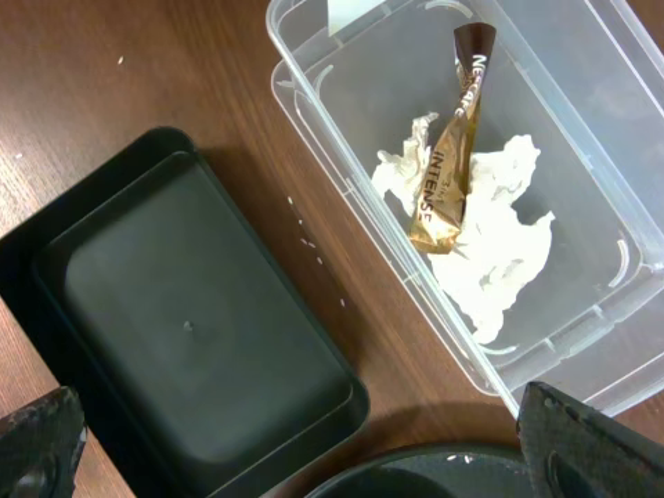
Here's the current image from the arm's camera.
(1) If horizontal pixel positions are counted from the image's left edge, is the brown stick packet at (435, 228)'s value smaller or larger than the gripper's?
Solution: larger
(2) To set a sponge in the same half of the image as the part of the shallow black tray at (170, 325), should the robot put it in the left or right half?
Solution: left
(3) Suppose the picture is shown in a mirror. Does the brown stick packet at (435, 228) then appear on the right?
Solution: no
